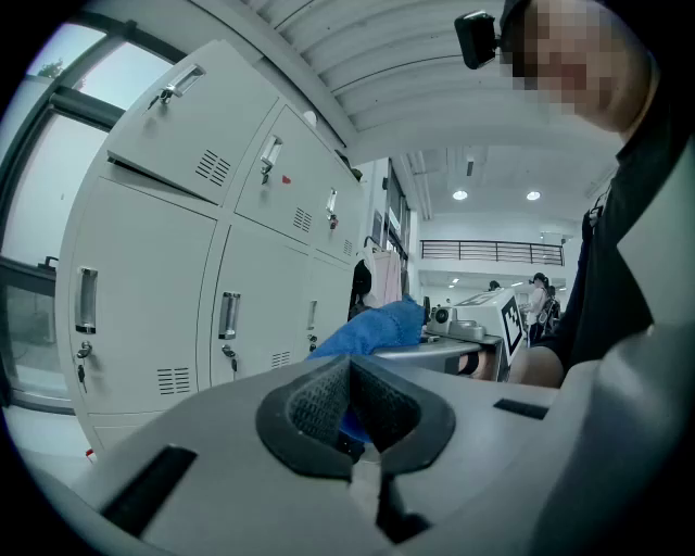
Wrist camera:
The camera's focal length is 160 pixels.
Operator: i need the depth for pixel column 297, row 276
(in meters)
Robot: Estimated at 0.491 meters.
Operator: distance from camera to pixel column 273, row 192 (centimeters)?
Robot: About 39.2 centimeters.
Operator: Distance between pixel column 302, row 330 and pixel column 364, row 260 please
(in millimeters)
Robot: The distance is about 872 millimeters.
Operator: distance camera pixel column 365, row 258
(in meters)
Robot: About 1.290 meters.
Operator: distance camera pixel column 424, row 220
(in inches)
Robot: Close to 216.5 inches.
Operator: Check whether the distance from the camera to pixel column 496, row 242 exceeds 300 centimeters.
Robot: yes
